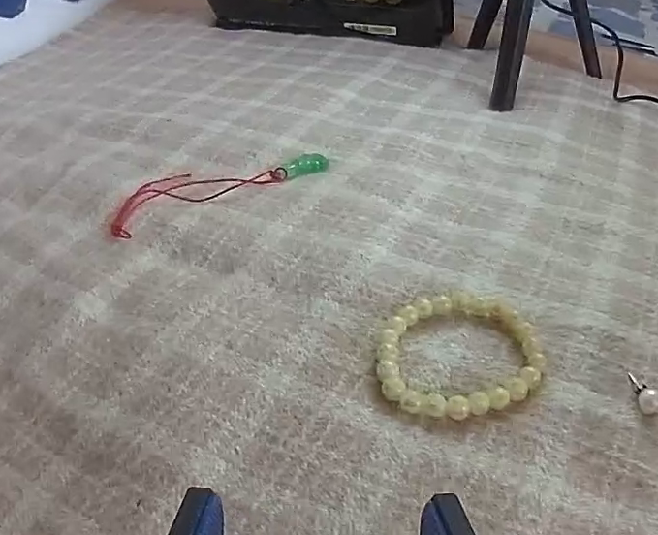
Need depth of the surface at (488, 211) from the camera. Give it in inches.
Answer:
About 11 in.
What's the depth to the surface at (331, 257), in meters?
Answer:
Maybe 0.25 m.
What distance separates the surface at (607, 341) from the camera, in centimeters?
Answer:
Around 21 cm.
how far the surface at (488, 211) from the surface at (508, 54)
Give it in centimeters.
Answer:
Roughly 17 cm.
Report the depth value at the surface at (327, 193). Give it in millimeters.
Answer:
It's about 297 mm away.
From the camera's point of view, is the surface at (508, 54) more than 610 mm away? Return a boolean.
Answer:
false
